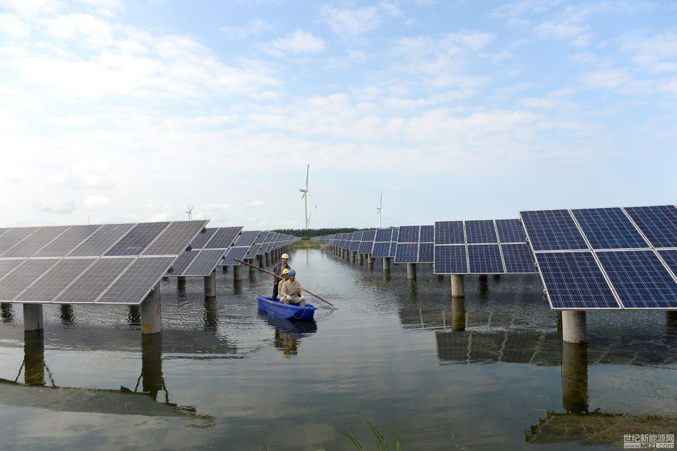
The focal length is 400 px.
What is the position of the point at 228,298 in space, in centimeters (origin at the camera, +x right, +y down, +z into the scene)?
(-681, 454, 2486)

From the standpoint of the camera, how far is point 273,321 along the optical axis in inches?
713

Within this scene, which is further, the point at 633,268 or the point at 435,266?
the point at 435,266

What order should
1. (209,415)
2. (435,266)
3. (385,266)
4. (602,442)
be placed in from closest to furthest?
(602,442), (209,415), (435,266), (385,266)

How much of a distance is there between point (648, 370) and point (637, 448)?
4570 mm

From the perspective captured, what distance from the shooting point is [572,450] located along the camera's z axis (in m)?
7.04

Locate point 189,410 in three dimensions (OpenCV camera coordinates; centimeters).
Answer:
(-334, 413, 895)

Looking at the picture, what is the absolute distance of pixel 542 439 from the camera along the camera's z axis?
742 centimetres

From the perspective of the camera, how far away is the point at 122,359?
42.0 ft

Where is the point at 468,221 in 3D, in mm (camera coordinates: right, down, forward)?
(8853, -253, 27188)

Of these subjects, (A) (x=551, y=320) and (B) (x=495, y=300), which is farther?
(B) (x=495, y=300)

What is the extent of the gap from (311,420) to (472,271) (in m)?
14.9

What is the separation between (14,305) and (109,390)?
19.8 metres

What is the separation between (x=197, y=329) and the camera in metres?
16.6

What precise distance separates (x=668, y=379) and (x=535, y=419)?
15.0ft

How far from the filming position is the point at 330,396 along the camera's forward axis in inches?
372

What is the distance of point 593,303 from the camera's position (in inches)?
468

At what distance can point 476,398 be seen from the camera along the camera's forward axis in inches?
360

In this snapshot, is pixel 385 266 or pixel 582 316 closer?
pixel 582 316

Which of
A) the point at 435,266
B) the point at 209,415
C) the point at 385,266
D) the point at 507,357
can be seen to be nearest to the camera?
the point at 209,415

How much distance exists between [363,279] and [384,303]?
12.7m

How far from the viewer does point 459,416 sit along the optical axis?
8.30m

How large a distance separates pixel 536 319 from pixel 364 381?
10.2 m
